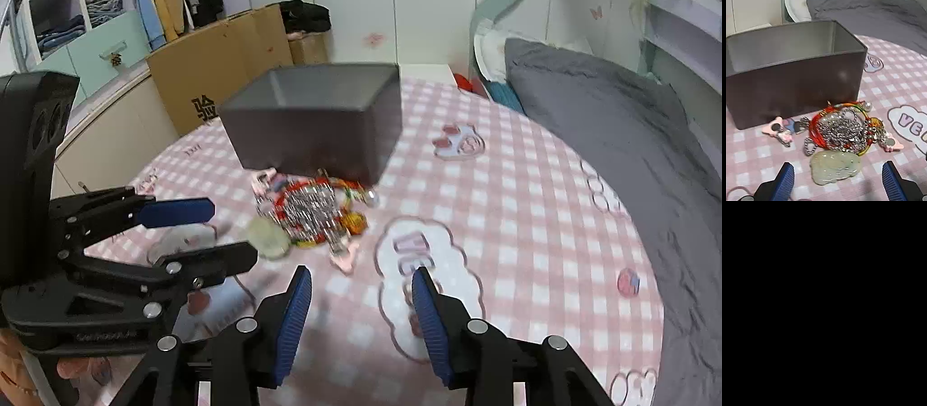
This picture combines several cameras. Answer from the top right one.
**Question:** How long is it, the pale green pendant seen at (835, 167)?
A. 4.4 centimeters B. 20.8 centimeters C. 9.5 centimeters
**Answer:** A

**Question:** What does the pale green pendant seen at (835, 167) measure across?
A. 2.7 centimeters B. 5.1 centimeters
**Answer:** A

